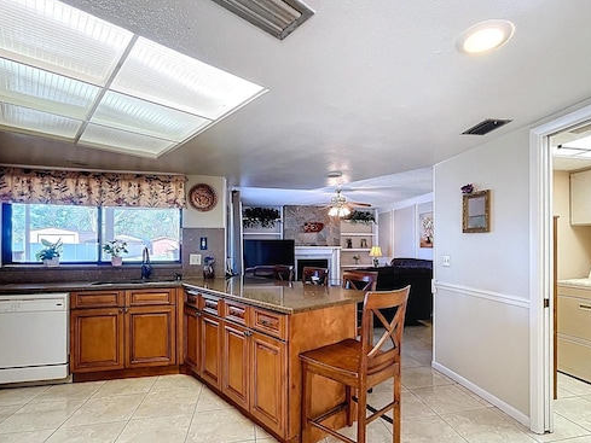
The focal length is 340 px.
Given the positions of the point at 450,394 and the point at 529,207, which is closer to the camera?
the point at 529,207

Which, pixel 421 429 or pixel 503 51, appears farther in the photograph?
pixel 421 429

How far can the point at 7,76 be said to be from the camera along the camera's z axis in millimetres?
2000

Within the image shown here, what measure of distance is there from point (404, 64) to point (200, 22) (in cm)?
88

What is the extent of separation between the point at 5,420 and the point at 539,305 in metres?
3.94

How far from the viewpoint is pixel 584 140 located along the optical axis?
2625mm

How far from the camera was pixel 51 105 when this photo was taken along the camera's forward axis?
2.35 m

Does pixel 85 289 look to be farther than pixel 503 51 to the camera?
Yes

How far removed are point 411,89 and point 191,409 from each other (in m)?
2.75

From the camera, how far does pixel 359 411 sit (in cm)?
173

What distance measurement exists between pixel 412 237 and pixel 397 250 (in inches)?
32.0

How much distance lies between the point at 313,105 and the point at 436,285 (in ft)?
7.69

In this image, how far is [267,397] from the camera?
2.22 metres

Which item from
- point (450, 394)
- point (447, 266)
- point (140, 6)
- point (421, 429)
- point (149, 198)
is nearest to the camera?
point (140, 6)

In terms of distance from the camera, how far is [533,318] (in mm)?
2209

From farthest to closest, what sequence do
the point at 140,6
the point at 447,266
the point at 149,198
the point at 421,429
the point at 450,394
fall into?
the point at 149,198 → the point at 447,266 → the point at 450,394 → the point at 421,429 → the point at 140,6

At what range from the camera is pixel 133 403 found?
2.83 m

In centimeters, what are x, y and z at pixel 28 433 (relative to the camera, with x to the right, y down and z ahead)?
(-181, 146, 242)

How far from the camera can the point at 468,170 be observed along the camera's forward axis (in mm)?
2989

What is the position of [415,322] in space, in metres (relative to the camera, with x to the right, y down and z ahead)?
(1.94, 1.64, 5.25)

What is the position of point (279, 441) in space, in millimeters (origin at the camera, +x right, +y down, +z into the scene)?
(-97, 1455, 2185)

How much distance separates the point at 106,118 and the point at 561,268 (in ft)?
14.9

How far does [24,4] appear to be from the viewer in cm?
142
